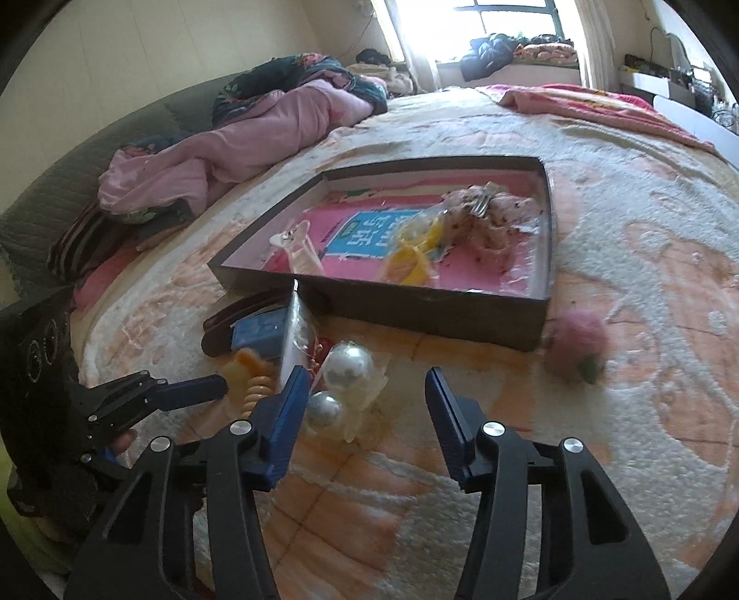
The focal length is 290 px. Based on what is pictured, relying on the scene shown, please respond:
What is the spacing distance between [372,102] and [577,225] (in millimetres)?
1133

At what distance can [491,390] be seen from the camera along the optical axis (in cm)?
12.5

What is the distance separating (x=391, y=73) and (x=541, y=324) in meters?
2.430

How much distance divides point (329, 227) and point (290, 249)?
9.0 centimetres

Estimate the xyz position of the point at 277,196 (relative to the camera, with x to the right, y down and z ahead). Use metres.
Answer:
(-0.171, -0.207, 0.503)

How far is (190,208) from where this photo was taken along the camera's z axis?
63.7 centimetres

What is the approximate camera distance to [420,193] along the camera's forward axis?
31.2 centimetres

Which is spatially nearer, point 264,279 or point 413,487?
point 413,487

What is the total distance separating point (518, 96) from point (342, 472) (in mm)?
822

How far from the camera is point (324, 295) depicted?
0.610 feet

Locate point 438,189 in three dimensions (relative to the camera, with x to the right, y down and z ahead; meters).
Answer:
(0.084, -0.133, 0.305)

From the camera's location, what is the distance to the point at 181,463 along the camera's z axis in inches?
2.39

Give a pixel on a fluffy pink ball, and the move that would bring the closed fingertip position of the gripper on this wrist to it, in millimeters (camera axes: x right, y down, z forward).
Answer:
(578,346), offset (95, -17, -27)

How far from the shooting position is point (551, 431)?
0.319 feet

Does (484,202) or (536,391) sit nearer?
(536,391)

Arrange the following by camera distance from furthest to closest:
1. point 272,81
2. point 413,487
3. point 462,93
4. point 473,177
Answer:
point 462,93 > point 272,81 > point 473,177 > point 413,487

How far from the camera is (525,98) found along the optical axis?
1.604ft

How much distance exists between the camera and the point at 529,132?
407mm
